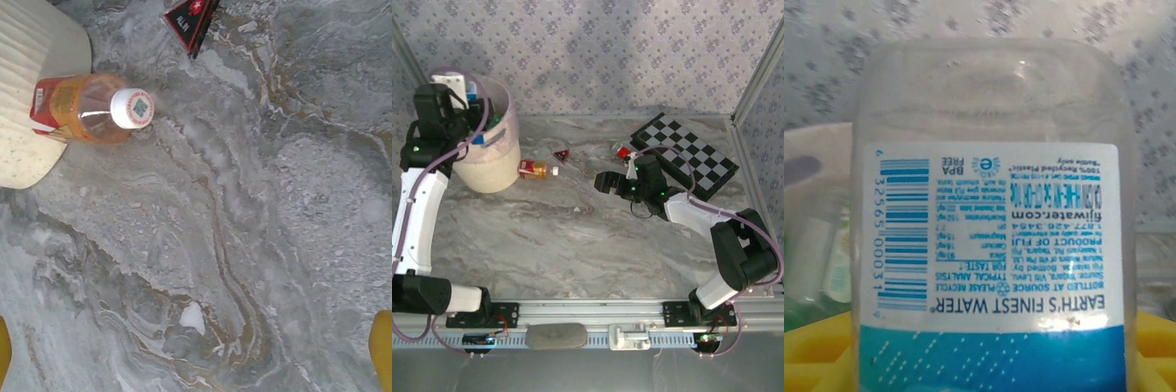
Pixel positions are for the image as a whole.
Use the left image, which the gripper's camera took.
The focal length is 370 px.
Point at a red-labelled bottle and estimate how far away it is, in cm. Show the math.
Location: (87, 107)
Endpoints: (91, 74), (91, 142)
Span in the image = 142 - 74 = 68 px
Actual span ≈ 5.4 cm
Distance = focal length * actual span / span in the image = 370 * 5.4 / 68 = 29.4 cm
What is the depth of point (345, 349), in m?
0.173
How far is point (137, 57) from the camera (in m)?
0.348
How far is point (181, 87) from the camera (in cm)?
29.6
